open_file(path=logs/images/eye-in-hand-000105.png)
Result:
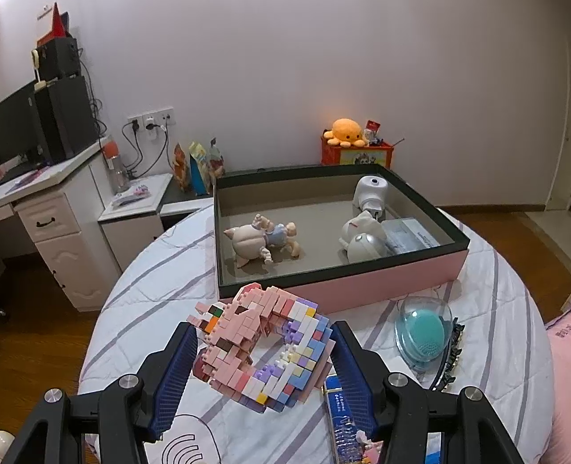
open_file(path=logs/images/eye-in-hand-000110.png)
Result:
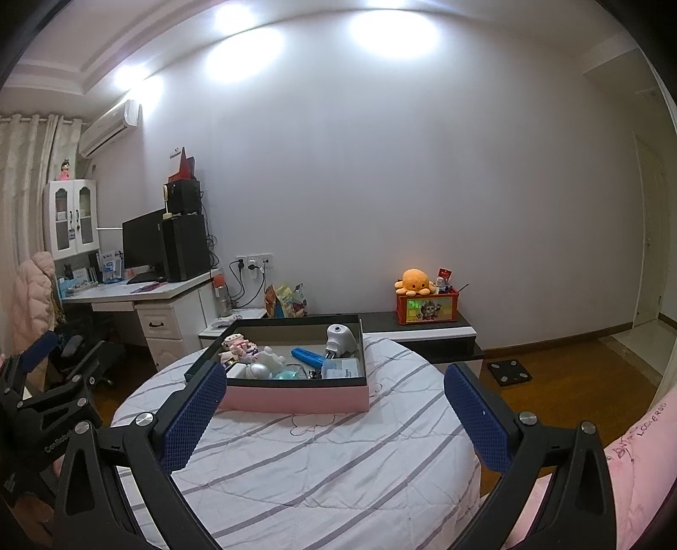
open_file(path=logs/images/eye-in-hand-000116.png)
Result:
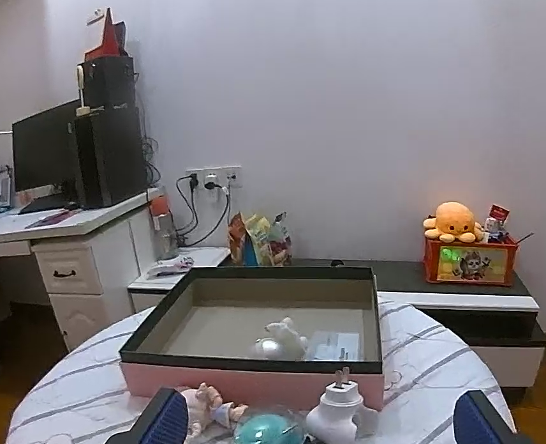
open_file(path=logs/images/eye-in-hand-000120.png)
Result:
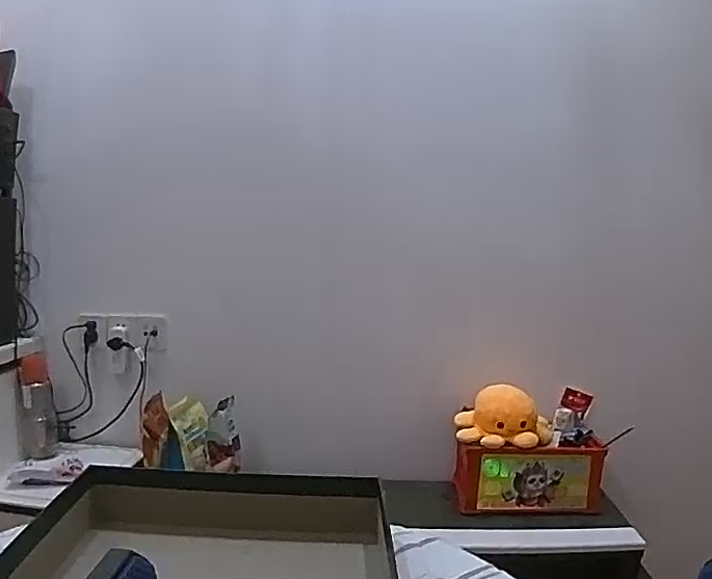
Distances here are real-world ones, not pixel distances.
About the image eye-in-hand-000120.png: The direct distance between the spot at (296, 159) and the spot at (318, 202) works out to 11.9cm.
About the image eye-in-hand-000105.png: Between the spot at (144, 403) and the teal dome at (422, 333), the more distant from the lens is the teal dome at (422, 333).
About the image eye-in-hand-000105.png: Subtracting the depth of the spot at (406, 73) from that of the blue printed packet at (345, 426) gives -109.8cm.
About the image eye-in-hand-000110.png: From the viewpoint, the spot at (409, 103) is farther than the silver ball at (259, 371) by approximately 83.6cm.
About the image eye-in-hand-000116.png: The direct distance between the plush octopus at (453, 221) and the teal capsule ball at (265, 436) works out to 114.2cm.
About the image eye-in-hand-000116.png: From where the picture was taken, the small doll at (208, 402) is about 34.6cm away.
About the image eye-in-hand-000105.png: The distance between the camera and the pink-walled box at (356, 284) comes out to 24.9cm.
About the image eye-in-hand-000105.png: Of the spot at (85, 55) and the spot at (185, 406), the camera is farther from the spot at (85, 55).
